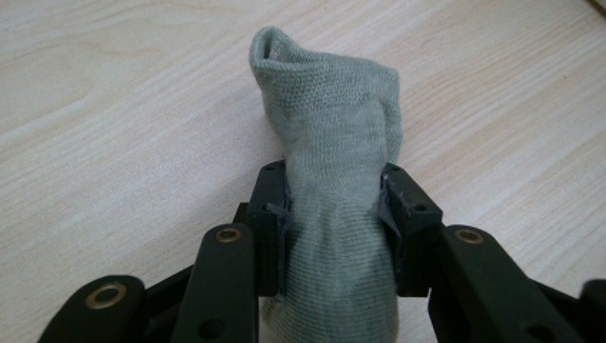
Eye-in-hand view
1. Point to a grey-green sock, then give the depth in centimetres.
(332, 165), 9 cm
2. The surface at (272, 45) to the surface at (265, 136), how far? Round it.
Around 4 cm.
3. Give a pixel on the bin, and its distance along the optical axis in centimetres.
I can't see the bin here.
